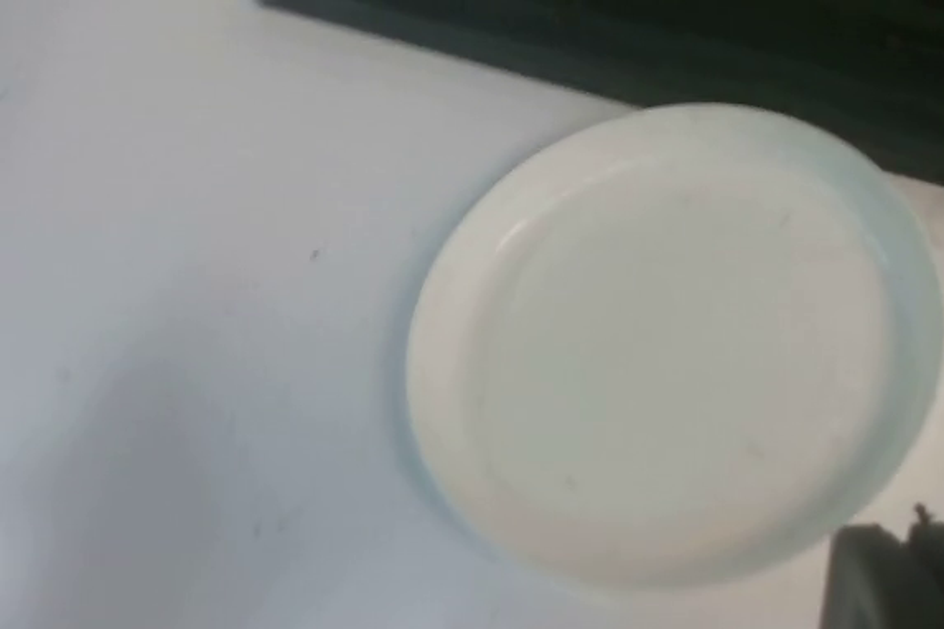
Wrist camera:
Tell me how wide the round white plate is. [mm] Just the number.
192
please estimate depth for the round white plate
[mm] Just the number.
364
